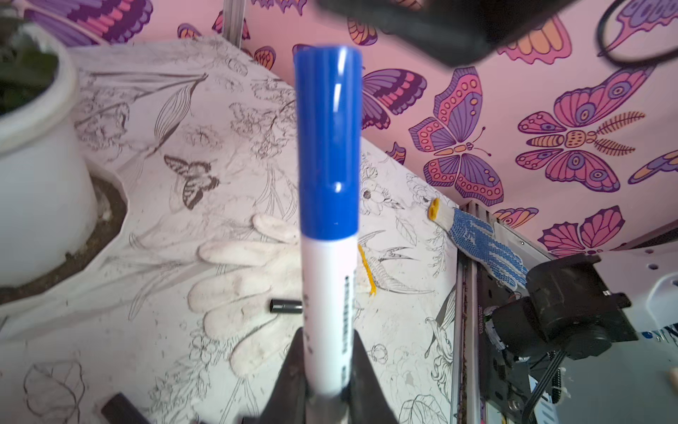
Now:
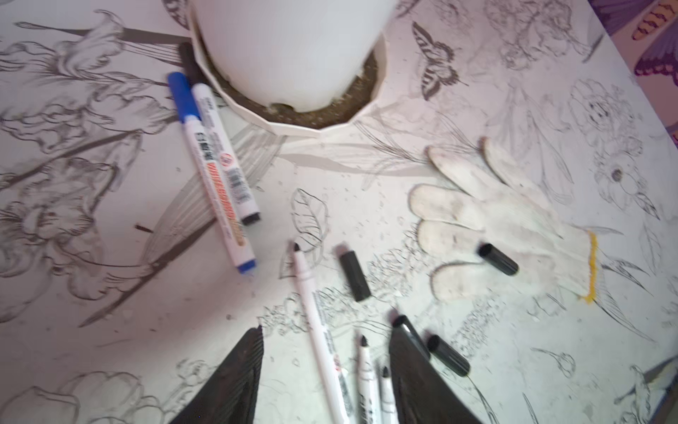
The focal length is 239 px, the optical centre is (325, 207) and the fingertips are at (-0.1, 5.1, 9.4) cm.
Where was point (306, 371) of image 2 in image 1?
out of view
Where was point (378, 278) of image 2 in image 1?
[165, 400]
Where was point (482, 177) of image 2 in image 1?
[257, 246]
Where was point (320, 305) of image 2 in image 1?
out of view
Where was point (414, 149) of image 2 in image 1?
[186, 254]
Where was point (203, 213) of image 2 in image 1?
out of view
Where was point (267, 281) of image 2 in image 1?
out of view
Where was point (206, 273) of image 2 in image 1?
out of view
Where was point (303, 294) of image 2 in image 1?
out of view
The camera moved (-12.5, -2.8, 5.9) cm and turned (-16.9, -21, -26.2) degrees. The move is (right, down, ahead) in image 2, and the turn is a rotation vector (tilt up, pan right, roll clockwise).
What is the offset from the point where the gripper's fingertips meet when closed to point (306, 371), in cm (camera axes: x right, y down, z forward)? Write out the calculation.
Match in image 1: out of view, so can't triangulate
Depth by eye ≈ 16.7 cm
Right of the camera ≈ -1.3 cm
Down from the camera ≈ 10.8 cm
Offset = (right, down, depth) - fingertips = (-1.3, 10.8, 16.7) - (-0.1, 5.1, 9.4) = (-1.2, 5.7, 7.3) cm
Between the fingers? no
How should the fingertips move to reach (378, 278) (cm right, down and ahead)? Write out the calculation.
Match in image 1: (165, 400)
Lens distortion: small
Without the rotation = (165, 400) rotated by (16.9, 21, 26.2) degrees = (245, 238)
Parallax in x = 245 - 378 = -133 px
Pixels from centre = 245 - 325 = -80 px
Depth = (focal length * move right - pixels from centre * move ahead) / parallax = (239 * (-12.5) - (-80) * 5.9) / (-133) = (-2987.5 - (-472)) / (-133) = -2515.5 / (-133) = 18.9 cm
Right of the camera ≈ 4.2 cm
Down from the camera ≈ 5.3 cm
Offset = (right, down, depth) - fingertips = (4.2, 5.3, 18.9) - (-0.1, 5.1, 9.4) = (4.3, 0.2, 9.5) cm
Between the fingers? no
